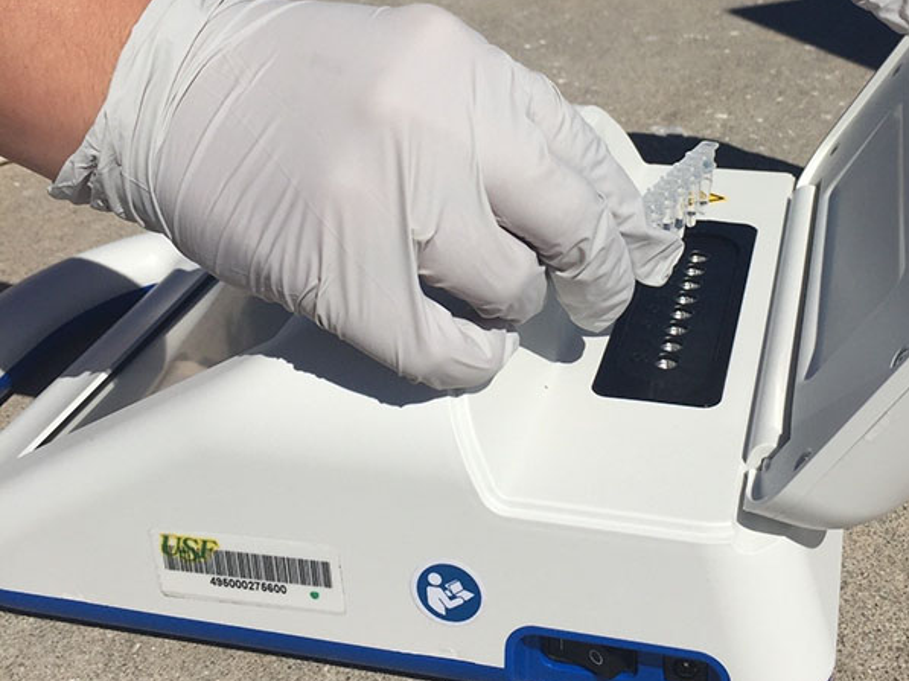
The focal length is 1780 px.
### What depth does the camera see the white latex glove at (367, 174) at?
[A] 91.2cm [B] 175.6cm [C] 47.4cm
[C]

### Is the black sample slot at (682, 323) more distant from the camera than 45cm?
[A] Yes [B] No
[A]

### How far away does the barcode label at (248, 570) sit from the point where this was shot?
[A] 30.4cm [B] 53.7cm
[B]

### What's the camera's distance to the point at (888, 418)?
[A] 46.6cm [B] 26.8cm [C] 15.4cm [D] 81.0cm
[A]

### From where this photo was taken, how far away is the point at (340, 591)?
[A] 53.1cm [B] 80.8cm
[A]

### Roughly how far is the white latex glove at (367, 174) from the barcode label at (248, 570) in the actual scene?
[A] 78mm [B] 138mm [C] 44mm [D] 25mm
[B]

